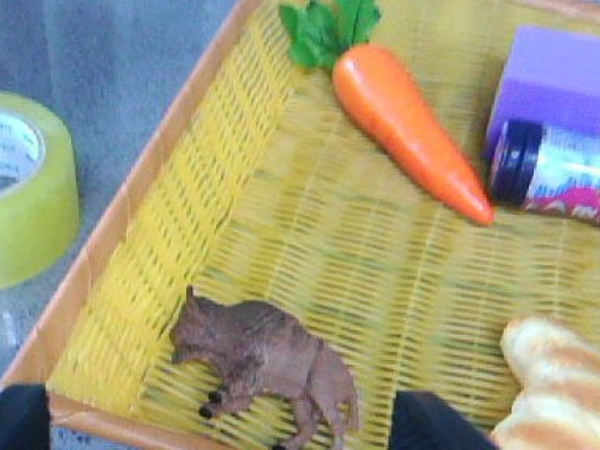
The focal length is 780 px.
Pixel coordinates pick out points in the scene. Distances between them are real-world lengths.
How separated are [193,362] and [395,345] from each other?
100mm

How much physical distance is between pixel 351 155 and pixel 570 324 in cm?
16.2

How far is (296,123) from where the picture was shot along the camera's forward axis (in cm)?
50.3

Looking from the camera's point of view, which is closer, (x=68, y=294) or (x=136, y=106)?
(x=68, y=294)

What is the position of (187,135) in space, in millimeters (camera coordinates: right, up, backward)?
(-57, 46, -392)

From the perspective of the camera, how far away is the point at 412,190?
18.52 inches

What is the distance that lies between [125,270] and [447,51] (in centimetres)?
31.2

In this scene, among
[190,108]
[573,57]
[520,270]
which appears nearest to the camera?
[190,108]

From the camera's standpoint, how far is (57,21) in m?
0.58

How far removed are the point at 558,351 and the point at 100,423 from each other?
20.0 centimetres

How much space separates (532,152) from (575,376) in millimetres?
151

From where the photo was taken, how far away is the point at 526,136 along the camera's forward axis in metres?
0.45

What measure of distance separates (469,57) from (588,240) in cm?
16.0

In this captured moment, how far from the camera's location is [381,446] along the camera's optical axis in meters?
0.34

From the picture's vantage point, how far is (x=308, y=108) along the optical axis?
1.695ft

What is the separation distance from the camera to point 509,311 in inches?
16.06

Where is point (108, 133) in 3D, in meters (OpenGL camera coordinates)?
(-0.123, 0.059, -0.491)

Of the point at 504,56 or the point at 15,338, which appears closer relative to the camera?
the point at 15,338

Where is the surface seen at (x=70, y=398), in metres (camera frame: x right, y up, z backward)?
(-0.080, -0.060, -0.262)

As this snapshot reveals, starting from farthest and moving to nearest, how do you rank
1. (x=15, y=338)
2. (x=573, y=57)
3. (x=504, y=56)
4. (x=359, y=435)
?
(x=504, y=56) > (x=573, y=57) > (x=15, y=338) > (x=359, y=435)

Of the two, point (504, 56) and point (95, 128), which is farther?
point (504, 56)

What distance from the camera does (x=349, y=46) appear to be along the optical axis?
527mm

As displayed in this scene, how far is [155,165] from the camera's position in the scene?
0.36 meters
